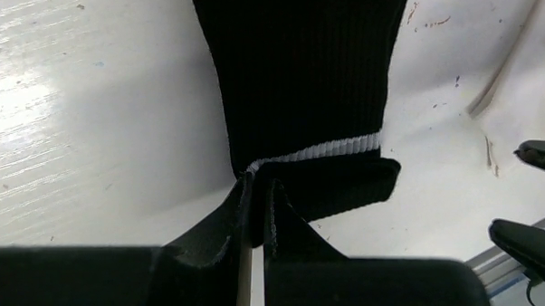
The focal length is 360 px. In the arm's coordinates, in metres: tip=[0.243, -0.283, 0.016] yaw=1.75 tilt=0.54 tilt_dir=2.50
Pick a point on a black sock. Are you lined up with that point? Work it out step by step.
Black sock: at (301, 40)
Spot straight below the gripper: (255, 171)
Error right in the picture ~ 0.016 m
Error up in the picture ~ 0.058 m
Picture right, in the arm's axes = (cos(yaw), sin(yaw)) = (cos(1.75), sin(1.75)) = (-0.178, 0.984)
Picture up, in the arm's axes = (-sin(yaw), cos(yaw)) = (-0.984, -0.178)
Move = error right * picture right + error up * picture up = 0.016 * (-0.178, 0.984) + 0.058 * (-0.984, -0.178) = (-0.060, 0.005) m
Goal = tip + move = (0.243, -0.283) + (-0.060, 0.005) = (0.183, -0.278) m
Length of the move = sqrt((-0.060)**2 + 0.005**2) = 0.060 m
Lined up (within 0.02 m)? 0.060 >= 0.02, so no
